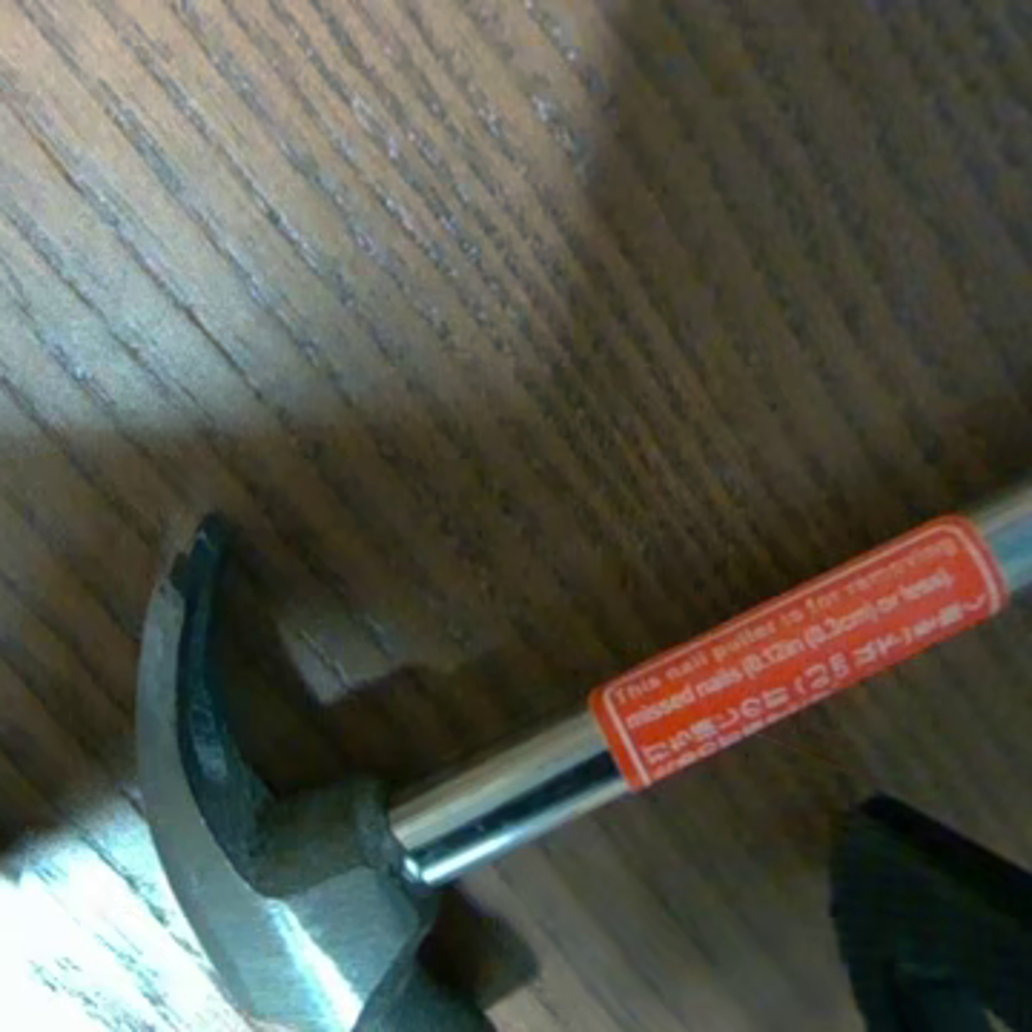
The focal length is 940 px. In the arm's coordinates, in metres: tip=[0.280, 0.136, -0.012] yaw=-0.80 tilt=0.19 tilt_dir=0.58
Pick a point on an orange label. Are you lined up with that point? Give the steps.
Orange label: at (915, 591)
Going straight down, the gripper lands at: (387, 846)
Error right in the image ≈ 0.044 m
Error up in the image ≈ 0.031 m
Image right, in the arm's axes = (cos(yaw), sin(yaw)) = (cos(-0.80), sin(-0.80)) = (0.697, -0.717)
Image up, in the arm's axes = (-sin(yaw), cos(yaw)) = (0.717, 0.697)
Move = error right × image right + error up × image up = 0.044 × (0.697, -0.717) + 0.031 × (0.717, 0.697) = (0.053, -0.010) m
Target = tip + move = (0.280, 0.136) + (0.053, -0.010) = (0.333, 0.126) m
Length of the move = √(0.053² + (-0.010)²) = 0.054 m
Lined up (within 0.02 m)? 0.054 ≥ 0.02, so no
